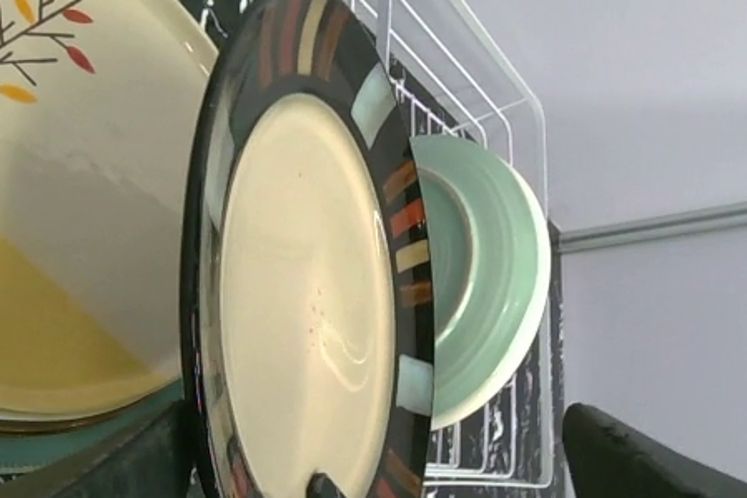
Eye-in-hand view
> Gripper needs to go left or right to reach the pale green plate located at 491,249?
I'm going with right.
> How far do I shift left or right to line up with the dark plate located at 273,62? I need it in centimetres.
Approximately 3.4 centimetres left.
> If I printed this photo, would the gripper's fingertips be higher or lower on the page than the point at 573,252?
The gripper's fingertips are lower in the photo.
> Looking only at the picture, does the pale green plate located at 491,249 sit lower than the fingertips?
No.
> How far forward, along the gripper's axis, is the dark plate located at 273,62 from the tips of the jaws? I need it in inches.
It's 4.0 inches.
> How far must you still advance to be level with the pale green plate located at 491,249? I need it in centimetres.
The pale green plate located at 491,249: 19.4 centimetres.
